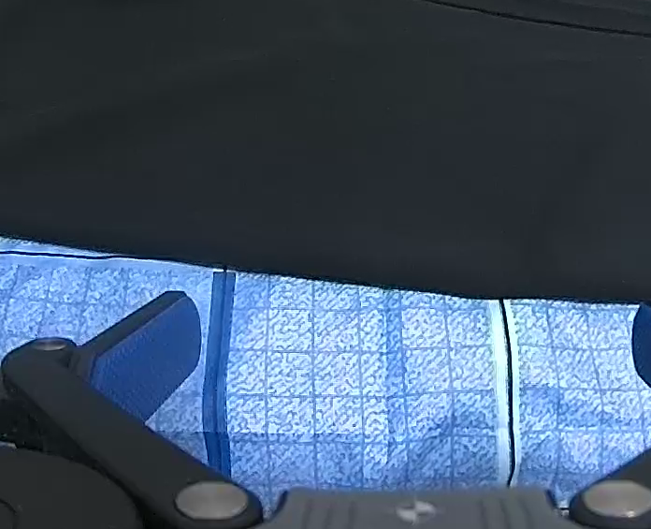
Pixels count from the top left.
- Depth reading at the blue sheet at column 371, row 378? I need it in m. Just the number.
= 0.231
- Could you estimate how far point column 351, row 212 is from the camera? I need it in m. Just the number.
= 0.268
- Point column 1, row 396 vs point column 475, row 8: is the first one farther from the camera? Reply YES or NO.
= NO
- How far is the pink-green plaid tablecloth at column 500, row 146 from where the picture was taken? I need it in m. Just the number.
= not in frame
